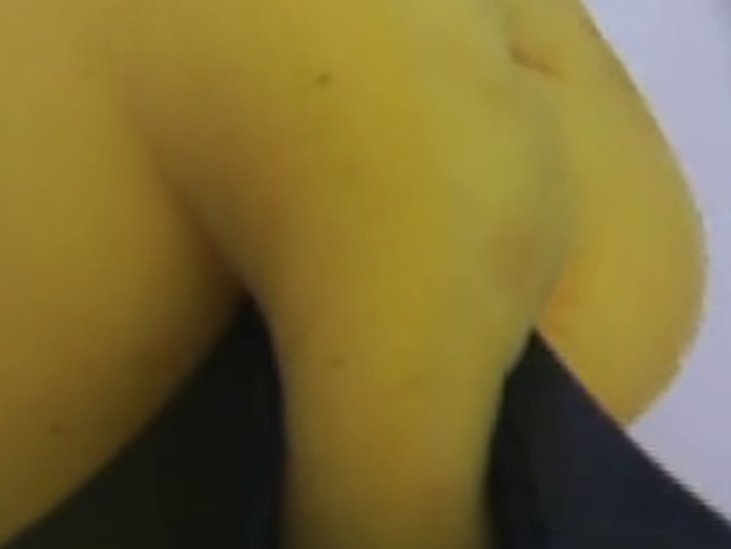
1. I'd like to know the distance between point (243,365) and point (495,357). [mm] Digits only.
22
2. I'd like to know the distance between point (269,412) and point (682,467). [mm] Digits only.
104
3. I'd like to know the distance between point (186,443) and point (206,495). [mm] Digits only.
7
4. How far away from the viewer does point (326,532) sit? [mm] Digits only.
96
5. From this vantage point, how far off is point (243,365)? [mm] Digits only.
111
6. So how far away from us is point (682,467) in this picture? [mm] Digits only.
193
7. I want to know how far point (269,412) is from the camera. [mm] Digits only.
106
